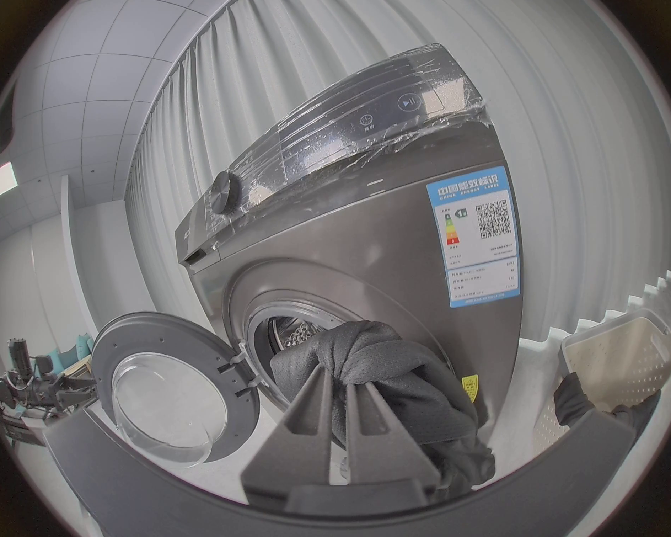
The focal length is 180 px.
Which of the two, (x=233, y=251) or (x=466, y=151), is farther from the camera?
(x=233, y=251)

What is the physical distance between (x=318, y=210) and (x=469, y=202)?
0.445 ft

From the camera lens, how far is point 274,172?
0.18 m

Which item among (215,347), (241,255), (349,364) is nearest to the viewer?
(349,364)

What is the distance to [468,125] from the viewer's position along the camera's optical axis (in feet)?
0.32

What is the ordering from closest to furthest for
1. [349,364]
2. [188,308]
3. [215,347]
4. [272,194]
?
[349,364]
[272,194]
[215,347]
[188,308]

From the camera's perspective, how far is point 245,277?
0.29 meters

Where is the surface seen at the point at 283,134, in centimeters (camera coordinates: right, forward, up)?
(-5.7, 17.0, 14.6)

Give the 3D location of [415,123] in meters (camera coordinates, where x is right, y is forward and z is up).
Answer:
(0.061, 0.110, 0.109)

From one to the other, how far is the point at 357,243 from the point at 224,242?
8.54 inches

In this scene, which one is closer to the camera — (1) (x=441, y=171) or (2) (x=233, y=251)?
(1) (x=441, y=171)

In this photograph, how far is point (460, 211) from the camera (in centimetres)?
12.7

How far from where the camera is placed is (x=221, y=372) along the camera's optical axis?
0.34 m

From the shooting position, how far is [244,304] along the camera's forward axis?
31.9cm

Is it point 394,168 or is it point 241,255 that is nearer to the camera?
point 394,168

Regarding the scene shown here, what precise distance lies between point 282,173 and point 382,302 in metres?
0.17

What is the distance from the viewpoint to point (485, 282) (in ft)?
0.44

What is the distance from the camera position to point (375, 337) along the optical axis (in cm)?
8.9

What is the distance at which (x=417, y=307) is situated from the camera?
0.17 metres

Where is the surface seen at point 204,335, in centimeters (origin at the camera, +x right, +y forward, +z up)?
(-28.5, 33.8, -14.6)

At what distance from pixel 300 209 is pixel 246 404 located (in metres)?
0.47

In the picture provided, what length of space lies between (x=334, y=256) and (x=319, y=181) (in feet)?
0.25

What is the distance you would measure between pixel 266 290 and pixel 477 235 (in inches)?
10.77
